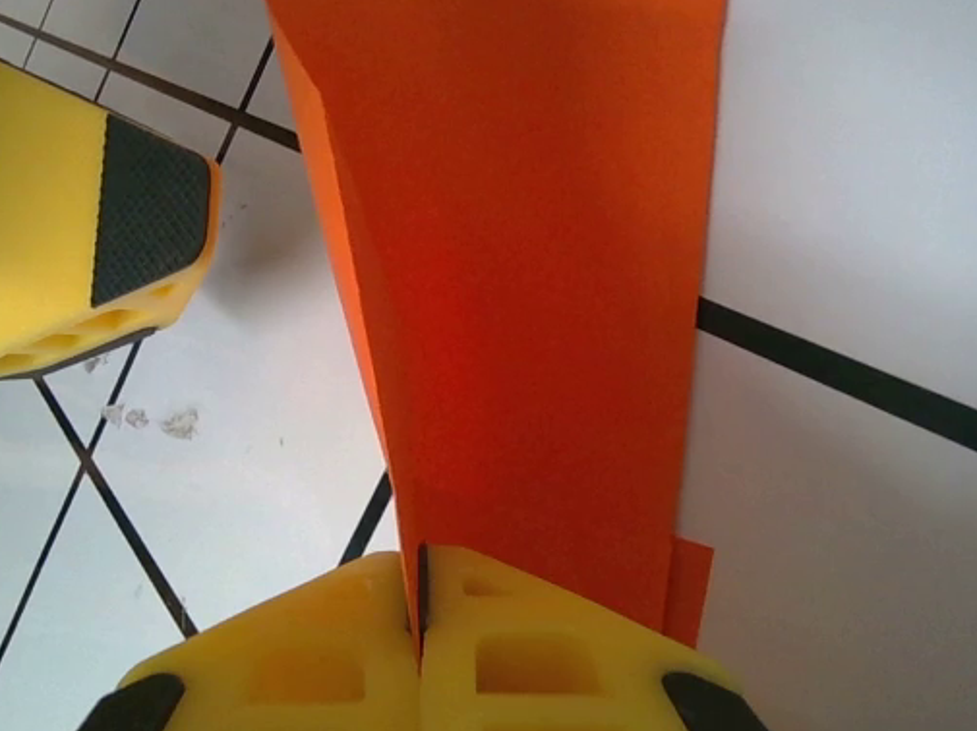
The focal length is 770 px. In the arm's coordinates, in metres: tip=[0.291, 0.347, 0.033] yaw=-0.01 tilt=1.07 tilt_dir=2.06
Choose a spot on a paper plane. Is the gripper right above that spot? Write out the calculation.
Paper plane: at (531, 246)
Going straight down, the gripper lands at: (520, 599)
Error right in the image ≈ 0.012 m
Error up in the image ≈ 0.049 m
Image right, in the arm's axes = (cos(yaw), sin(yaw)) = (cos(-0.01), sin(-0.01)) = (1.000, -0.010)
Image up, in the arm's axes = (-sin(yaw), cos(yaw)) = (0.010, 1.000)
Move = error right · image right + error up · image up = 0.012 · (1.000, -0.010) + 0.049 · (0.010, 1.000) = (0.012, 0.049) m
Target = tip + move = (0.291, 0.347) + (0.012, 0.049) = (0.303, 0.396) m
Distance to move = √(0.012² + 0.049²) = 0.050 m
Lined up (within 0.02 m)? 0.050 ≥ 0.02, so no
